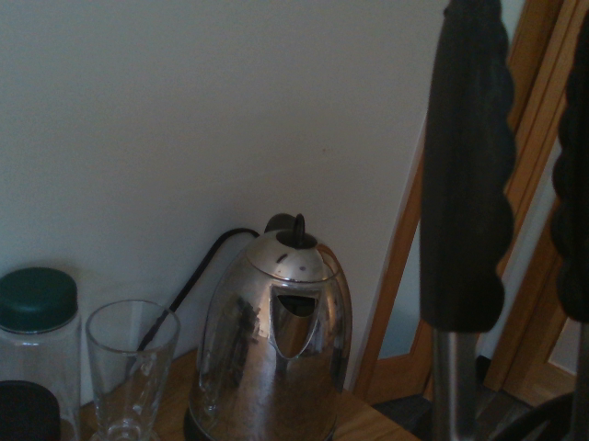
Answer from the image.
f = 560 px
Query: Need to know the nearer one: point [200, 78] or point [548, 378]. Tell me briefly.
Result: Point [200, 78].
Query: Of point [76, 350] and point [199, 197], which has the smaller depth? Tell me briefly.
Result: Closer: point [76, 350]
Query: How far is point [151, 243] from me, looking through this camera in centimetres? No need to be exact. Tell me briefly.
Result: The depth is 54 centimeters.
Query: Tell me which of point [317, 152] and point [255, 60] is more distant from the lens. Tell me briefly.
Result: Point [317, 152] is the farther one.
